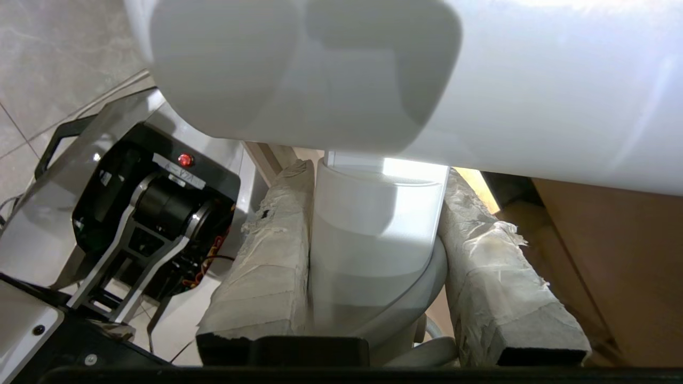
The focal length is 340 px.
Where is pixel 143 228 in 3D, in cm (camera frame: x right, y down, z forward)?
(-45.5, 7.6, 79.8)

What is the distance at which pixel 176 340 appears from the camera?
77.5cm

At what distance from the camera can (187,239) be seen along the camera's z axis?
0.817m

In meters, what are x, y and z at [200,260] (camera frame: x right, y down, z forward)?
(-0.333, 0.155, 0.821)

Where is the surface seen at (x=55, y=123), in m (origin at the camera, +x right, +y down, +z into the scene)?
(-0.790, -0.198, 0.957)

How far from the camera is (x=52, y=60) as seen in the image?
956 mm

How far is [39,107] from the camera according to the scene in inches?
37.67

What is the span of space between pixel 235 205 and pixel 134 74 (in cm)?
53.7

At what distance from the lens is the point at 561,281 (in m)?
0.743

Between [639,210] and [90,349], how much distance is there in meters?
0.649

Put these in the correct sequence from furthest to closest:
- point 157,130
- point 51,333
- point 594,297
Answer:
1. point 157,130
2. point 594,297
3. point 51,333

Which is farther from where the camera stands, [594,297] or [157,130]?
[157,130]

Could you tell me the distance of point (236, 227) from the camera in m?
0.770

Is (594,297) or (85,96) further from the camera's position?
(85,96)

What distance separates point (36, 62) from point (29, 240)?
53.0 cm

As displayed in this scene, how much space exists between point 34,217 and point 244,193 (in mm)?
454

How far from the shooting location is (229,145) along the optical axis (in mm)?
756

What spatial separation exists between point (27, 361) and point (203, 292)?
0.395m

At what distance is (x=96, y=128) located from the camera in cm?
73.6

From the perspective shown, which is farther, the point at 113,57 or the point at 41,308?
the point at 113,57

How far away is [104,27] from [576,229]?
121.8cm

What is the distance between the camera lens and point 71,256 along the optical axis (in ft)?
2.514

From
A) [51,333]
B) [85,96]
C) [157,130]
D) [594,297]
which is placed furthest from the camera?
[85,96]
